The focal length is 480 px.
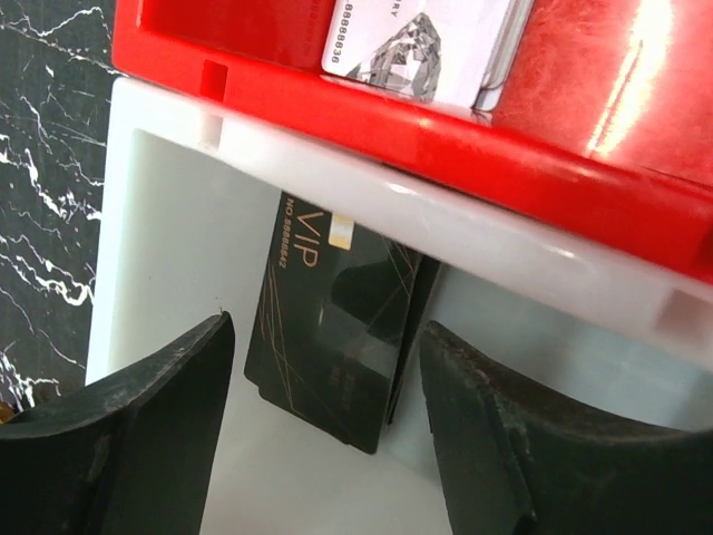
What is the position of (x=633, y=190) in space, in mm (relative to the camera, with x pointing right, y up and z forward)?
(36, 10, 64)

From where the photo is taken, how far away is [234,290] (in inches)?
6.39

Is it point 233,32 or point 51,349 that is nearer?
point 233,32

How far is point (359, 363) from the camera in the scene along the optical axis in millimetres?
165

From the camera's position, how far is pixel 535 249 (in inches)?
2.78

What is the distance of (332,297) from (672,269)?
113mm

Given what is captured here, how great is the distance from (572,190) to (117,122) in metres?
0.10

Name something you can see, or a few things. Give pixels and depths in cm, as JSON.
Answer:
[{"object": "silver card", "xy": [403, 46], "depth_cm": 14.3}, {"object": "black card", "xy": [340, 336], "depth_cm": 16.6}, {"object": "red bin", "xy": [558, 156], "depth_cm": 6.7}, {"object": "white bin", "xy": [163, 213], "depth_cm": 12.5}]

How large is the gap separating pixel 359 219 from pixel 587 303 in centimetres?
3.8

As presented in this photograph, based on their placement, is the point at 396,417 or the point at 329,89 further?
the point at 396,417

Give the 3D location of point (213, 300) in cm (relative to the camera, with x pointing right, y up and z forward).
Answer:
(-4.7, -1.1, 15.4)

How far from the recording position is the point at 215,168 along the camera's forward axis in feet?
0.44

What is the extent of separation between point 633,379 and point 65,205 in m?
0.29

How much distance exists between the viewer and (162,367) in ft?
0.33

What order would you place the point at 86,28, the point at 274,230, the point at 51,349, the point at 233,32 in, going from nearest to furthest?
the point at 233,32 → the point at 274,230 → the point at 86,28 → the point at 51,349

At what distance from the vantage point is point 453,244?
7.7 cm

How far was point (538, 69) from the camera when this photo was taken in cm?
13.5

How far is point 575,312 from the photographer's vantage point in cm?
7.0
